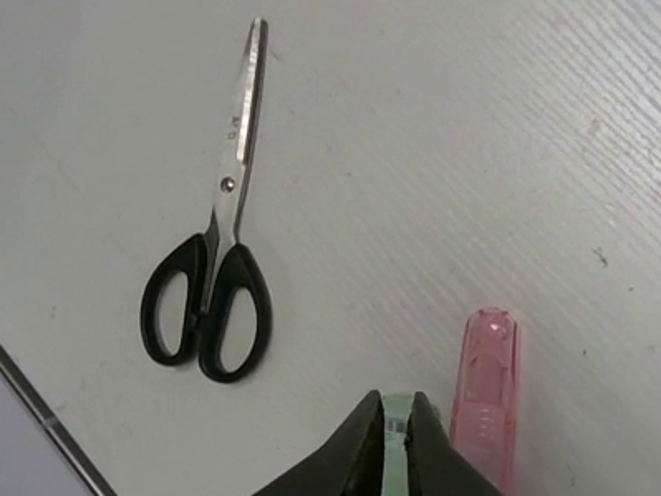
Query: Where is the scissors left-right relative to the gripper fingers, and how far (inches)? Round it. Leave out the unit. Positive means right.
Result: -3
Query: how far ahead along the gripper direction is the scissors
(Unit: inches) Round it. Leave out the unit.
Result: 5
